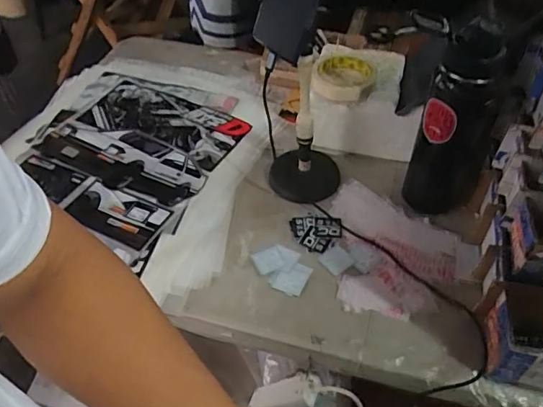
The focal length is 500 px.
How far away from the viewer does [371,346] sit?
57.9cm

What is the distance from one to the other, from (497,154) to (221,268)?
39.6 cm

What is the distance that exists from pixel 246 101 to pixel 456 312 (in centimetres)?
51.3

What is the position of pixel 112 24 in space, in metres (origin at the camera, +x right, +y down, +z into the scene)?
(-0.721, -0.813, 2.286)

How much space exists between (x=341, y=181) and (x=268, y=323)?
0.266 m

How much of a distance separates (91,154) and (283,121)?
12.83 inches

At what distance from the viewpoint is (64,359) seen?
318 millimetres

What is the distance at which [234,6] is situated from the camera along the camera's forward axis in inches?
59.18

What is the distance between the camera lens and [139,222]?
0.714 metres

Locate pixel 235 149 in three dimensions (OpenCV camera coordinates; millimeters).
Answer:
(-59, -89, 823)

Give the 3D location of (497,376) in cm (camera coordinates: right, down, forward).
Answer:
(25.1, 19.2, 54.8)

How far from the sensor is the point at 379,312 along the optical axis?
0.615 m

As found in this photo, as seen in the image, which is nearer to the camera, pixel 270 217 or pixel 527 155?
pixel 527 155

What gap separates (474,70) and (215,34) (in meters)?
1.247

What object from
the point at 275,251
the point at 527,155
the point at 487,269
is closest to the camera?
the point at 527,155

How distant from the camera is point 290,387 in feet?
2.137

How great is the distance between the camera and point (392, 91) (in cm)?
75.3

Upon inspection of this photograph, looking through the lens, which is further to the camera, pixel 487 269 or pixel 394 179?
pixel 394 179

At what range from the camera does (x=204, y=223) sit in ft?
2.337

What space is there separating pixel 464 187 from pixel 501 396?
13.17 inches

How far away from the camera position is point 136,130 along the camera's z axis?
2.752ft

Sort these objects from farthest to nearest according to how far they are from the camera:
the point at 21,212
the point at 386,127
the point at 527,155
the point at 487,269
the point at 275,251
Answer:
the point at 386,127 → the point at 275,251 → the point at 487,269 → the point at 527,155 → the point at 21,212

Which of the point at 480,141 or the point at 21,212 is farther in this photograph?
the point at 480,141
